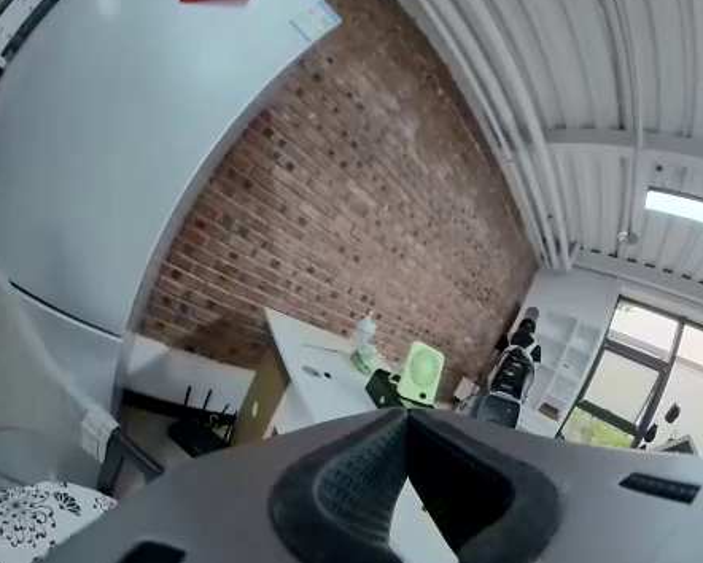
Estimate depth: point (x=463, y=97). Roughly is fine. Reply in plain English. The depth of point (x=463, y=97) is 1.36 m.
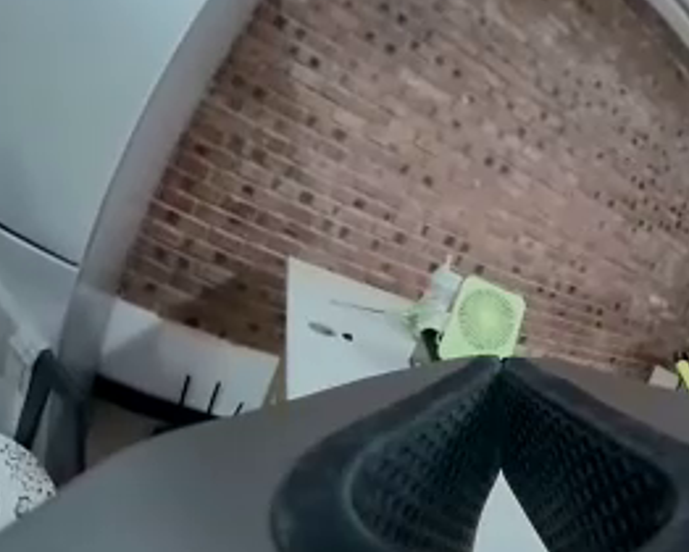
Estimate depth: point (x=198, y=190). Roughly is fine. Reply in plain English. The depth of point (x=198, y=190) is 1.31 m.
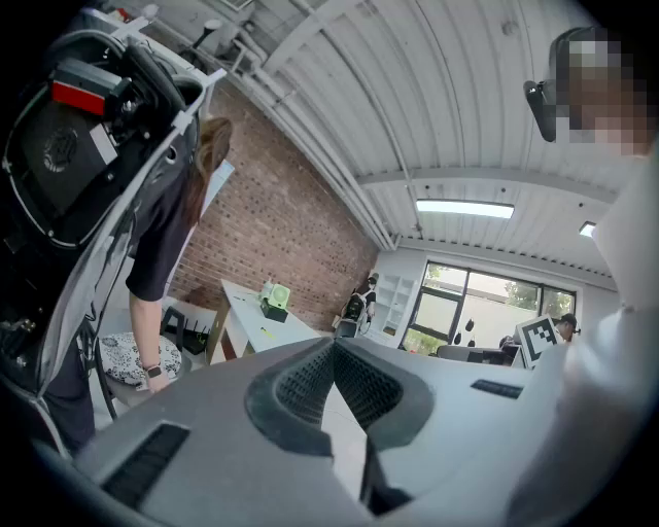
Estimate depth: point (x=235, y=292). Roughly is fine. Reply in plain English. The depth of point (x=235, y=292) is 1.13 m.
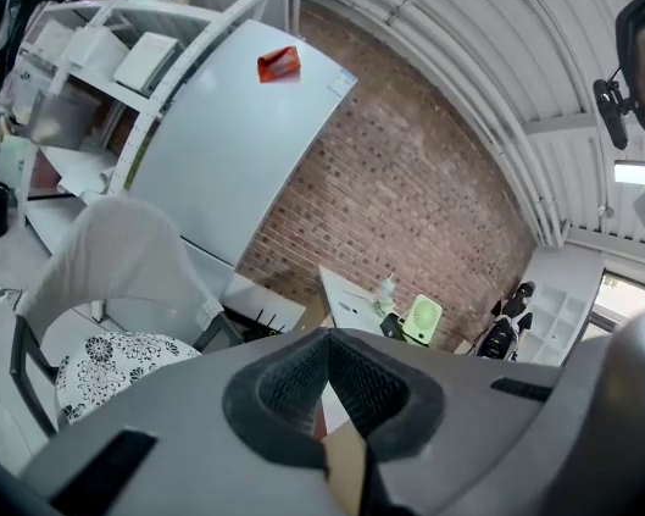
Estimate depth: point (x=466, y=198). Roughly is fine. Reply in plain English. The depth of point (x=466, y=198) is 1.41 m.
